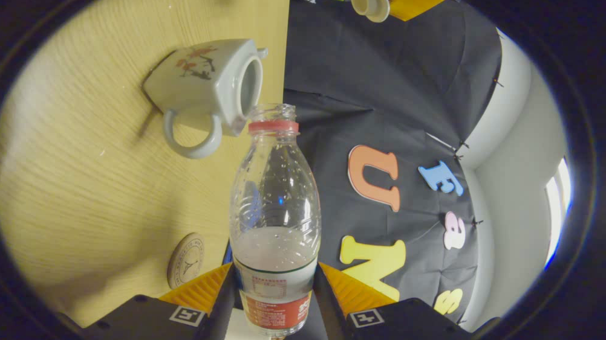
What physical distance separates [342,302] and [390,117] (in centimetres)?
135.3

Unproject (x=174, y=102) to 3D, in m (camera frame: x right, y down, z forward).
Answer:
(-0.057, -0.037, 0.070)

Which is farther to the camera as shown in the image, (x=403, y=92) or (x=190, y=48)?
(x=403, y=92)

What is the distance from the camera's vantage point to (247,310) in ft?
0.34

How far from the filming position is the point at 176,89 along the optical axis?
64mm

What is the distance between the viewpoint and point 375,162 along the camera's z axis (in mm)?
911

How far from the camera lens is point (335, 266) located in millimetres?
553

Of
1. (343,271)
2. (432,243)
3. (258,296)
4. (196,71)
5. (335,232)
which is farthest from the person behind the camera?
(432,243)

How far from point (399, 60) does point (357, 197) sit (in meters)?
0.89

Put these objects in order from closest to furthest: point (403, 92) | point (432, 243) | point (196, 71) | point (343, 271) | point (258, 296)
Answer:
1. point (196, 71)
2. point (258, 296)
3. point (343, 271)
4. point (432, 243)
5. point (403, 92)

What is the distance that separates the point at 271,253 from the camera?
0.09m

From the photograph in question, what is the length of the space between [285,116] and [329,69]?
1084 mm

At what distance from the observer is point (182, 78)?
0.203 feet

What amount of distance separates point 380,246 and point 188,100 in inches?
29.61

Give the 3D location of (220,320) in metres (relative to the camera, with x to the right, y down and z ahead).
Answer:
(-0.037, 0.084, 0.061)

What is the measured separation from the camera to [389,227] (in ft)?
2.32

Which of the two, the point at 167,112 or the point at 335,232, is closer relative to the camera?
the point at 167,112

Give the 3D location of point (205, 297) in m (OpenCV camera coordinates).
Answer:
(-0.050, 0.077, 0.072)

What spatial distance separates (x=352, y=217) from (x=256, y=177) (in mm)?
653

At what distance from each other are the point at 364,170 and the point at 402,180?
0.803 ft

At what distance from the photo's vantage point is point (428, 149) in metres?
1.18

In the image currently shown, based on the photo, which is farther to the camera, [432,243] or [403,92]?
[403,92]

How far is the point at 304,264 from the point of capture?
101 millimetres
